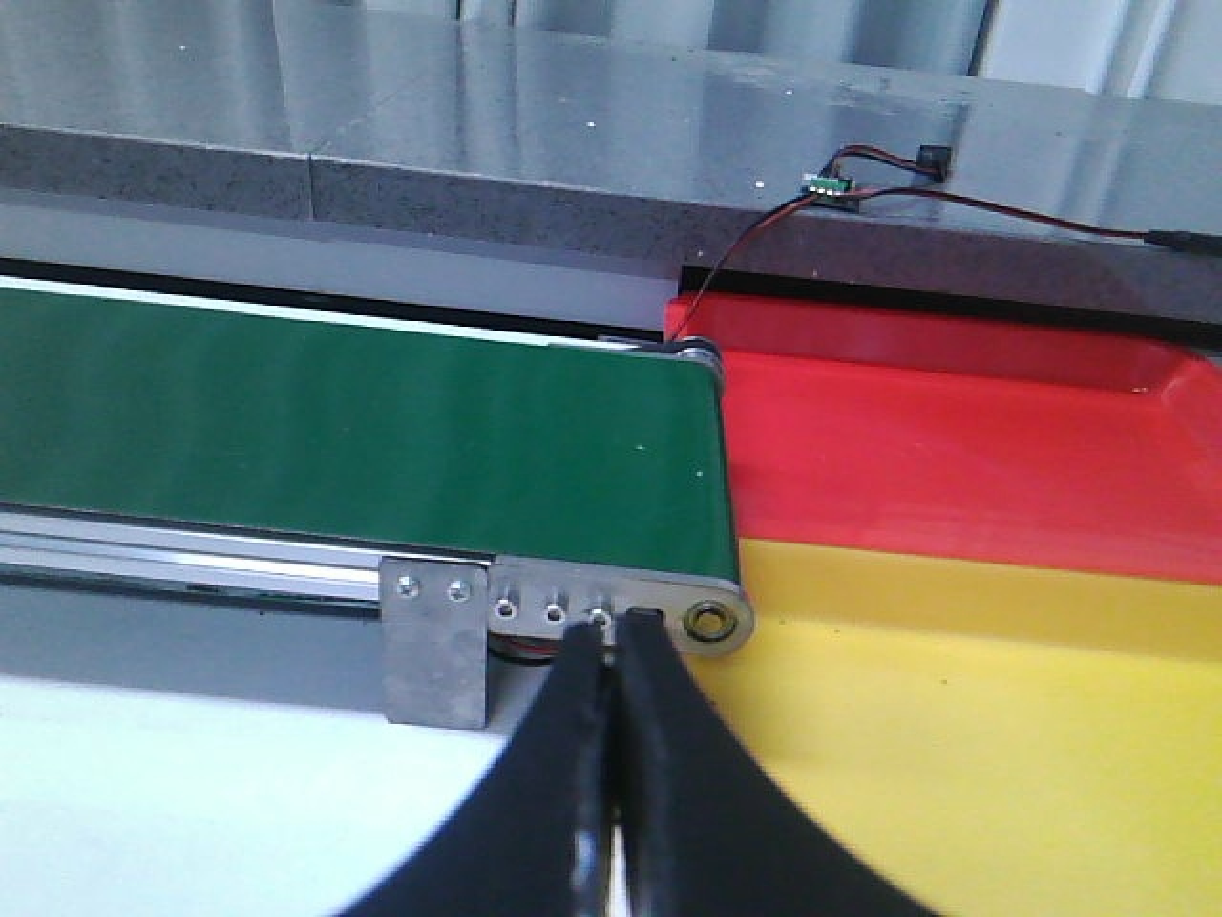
Width of the metal bracket near [434, 600] please.
[A] 3.3 centimeters
[B] 6.8 centimeters
Answer:
A
Tell me the distance from the viewpoint to the red tray near [888, 430].
[A] 51.9 centimeters
[B] 93.6 centimeters
Answer:
A
Tell me the distance between the metal bracket near [434, 600] and the red tray near [888, 430].
[A] 8.6 centimeters
[B] 31.3 centimeters
[C] 4.5 centimeters
[D] 16.4 centimeters
Answer:
B
Camera distance of the metal bracket near [434, 600]?
[A] 8.9 centimeters
[B] 29.2 centimeters
[C] 16.1 centimeters
Answer:
B
